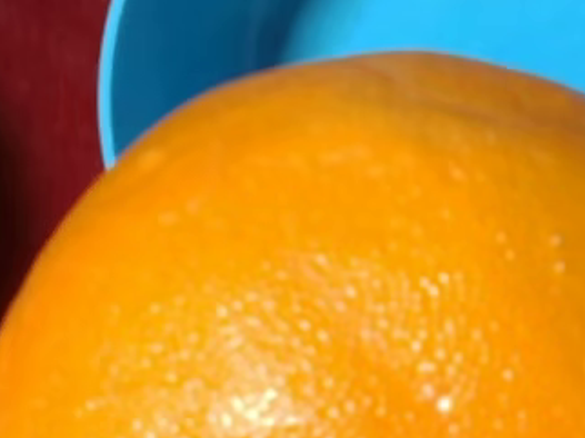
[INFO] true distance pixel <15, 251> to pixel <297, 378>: 19.0cm
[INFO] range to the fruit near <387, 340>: 7.4cm
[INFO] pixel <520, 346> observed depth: 7.3cm
